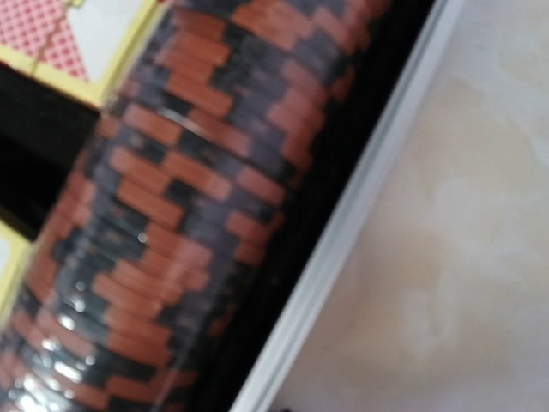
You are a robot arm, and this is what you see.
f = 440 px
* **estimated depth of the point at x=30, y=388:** 0.06 m
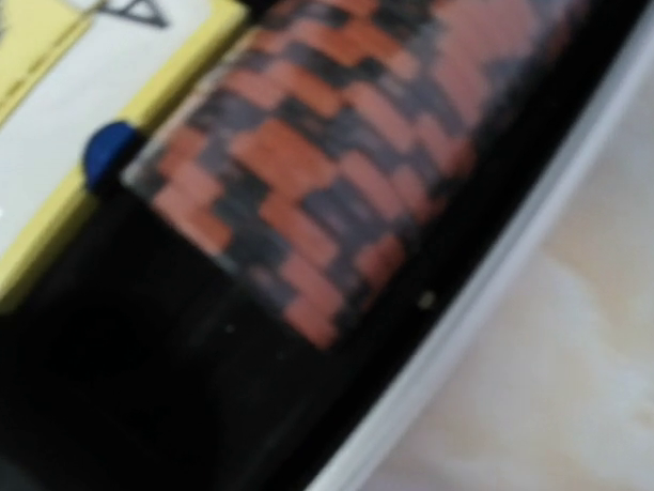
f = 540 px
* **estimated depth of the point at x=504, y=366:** 0.10 m
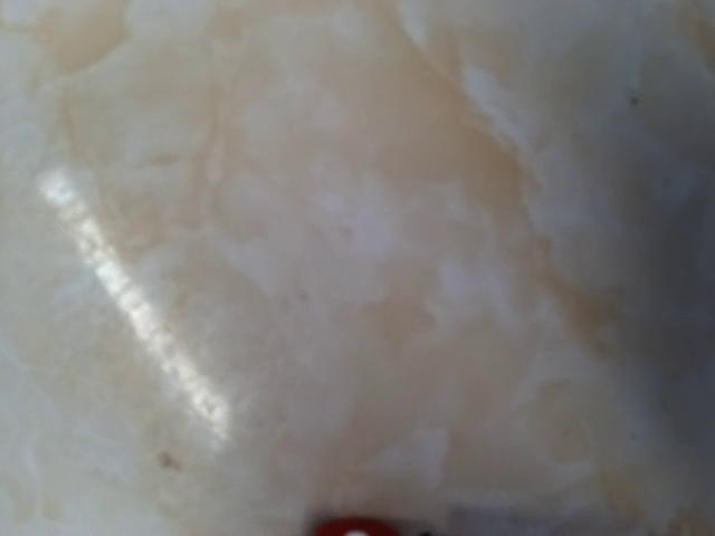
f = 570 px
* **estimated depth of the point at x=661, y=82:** 0.09 m
